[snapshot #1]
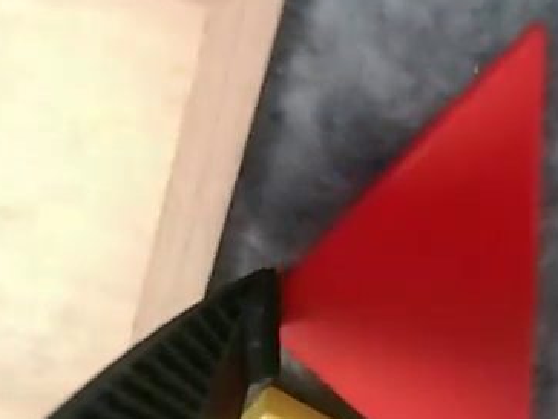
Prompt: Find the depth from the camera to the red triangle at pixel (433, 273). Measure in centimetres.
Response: roughly 11.5 centimetres

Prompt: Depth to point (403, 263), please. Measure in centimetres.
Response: roughly 11.5 centimetres

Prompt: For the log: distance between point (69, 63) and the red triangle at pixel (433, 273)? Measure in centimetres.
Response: roughly 6.8 centimetres

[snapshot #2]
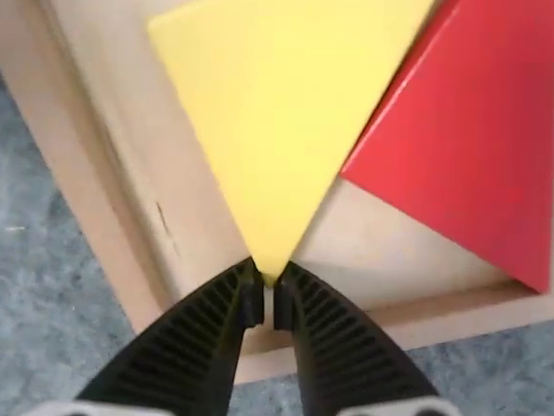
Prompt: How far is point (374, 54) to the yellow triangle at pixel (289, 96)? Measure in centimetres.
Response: roughly 2.1 centimetres

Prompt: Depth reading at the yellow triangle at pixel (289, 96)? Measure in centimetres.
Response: roughly 10.3 centimetres

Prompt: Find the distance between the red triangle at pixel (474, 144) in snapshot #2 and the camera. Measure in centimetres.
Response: roughly 10.9 centimetres

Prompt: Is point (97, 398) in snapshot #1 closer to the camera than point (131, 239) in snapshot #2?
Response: yes

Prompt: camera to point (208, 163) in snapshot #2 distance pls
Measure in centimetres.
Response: roughly 11.2 centimetres

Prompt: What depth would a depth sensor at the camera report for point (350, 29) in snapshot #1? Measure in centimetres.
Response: roughly 11.1 centimetres

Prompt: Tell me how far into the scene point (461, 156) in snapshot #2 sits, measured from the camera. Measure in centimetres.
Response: roughly 11.0 centimetres

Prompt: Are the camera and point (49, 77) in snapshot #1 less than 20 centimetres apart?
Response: yes

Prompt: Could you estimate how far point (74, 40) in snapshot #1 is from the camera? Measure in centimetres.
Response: roughly 11.1 centimetres

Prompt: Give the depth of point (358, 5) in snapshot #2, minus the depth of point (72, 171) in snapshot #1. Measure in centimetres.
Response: -2.5 centimetres

